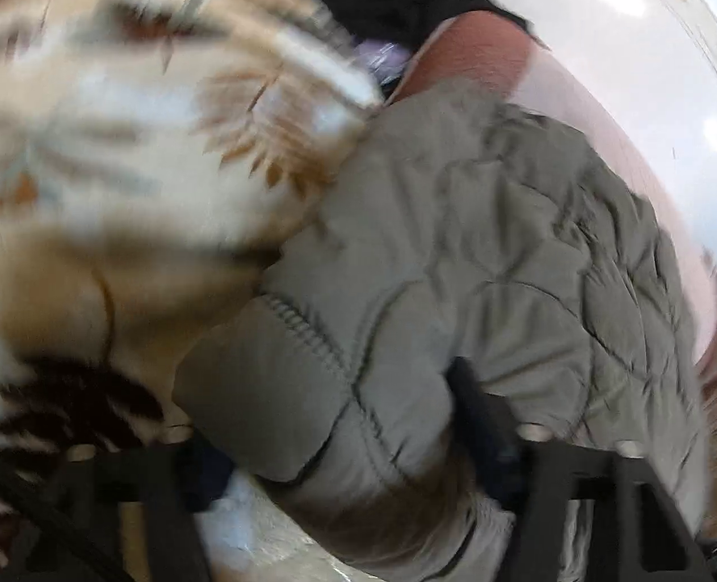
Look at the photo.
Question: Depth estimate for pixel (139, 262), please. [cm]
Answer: 12.1

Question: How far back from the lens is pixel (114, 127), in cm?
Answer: 16.1

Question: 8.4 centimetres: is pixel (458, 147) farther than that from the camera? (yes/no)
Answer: Yes.

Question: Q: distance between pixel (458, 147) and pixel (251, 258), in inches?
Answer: 4.7

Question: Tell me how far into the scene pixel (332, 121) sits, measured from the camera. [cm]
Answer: 27.8

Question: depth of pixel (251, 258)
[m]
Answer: 0.164

